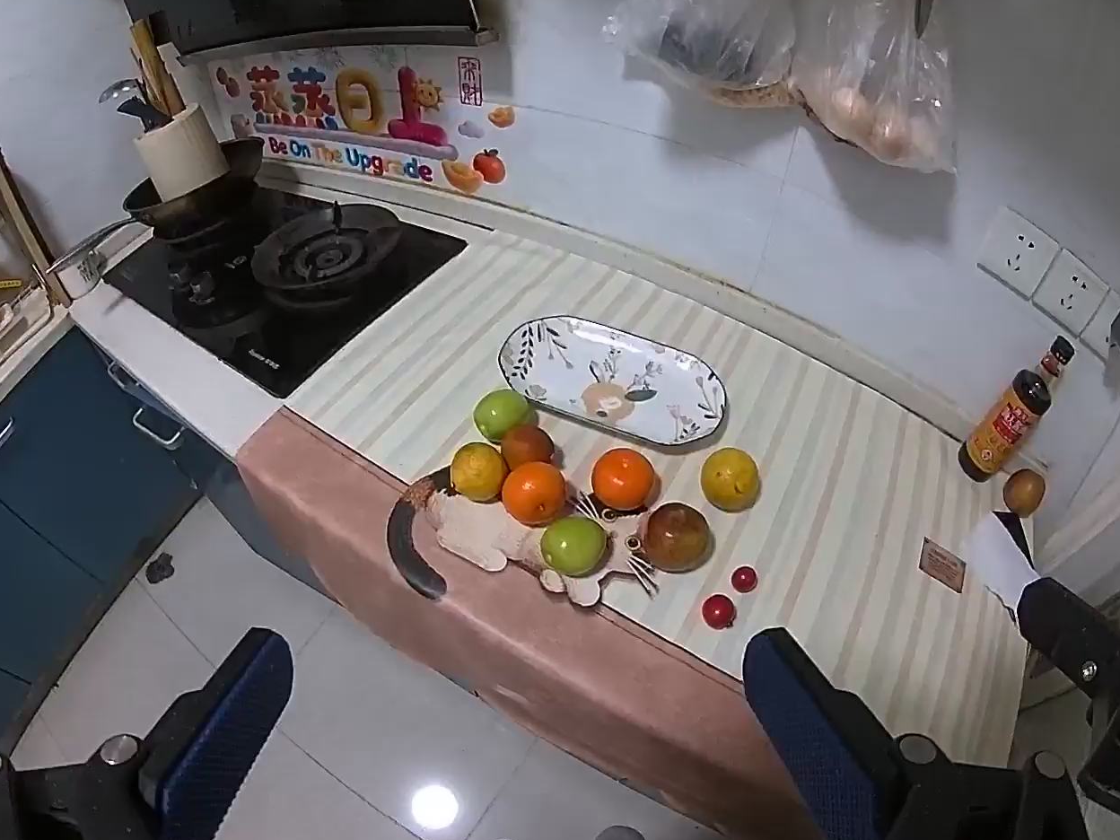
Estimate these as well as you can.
<question>Which one would leave less free room on a small plate if set down on it, the empty oval floral plate at <613, 380> or the brown fruit at <676, 537>?</question>
<answer>the empty oval floral plate</answer>
<question>Is the statement that the empty oval floral plate at <613, 380> outsizes the brown fruit at <676, 537> in real life untrue?</question>
<answer>no</answer>
